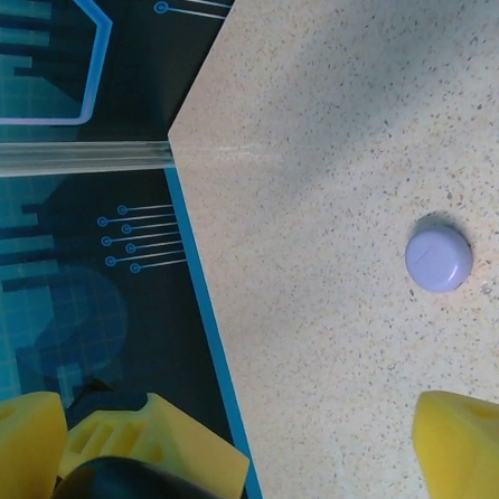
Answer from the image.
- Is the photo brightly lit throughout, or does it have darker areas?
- It has darker areas
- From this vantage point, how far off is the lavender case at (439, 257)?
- 31.1 cm.
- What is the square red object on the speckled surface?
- It's round and purple, not square and red
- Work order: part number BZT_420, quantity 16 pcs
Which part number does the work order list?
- BZT_420
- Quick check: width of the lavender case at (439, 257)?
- 4.9 cm.
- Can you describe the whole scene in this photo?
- A small round purple object sits on a pale speckled surface, with yellow gripper fingers at the bottom of the view. To the left are dark panels with blue graphics and thin lines ending in small circles, separated by a metallic strip.
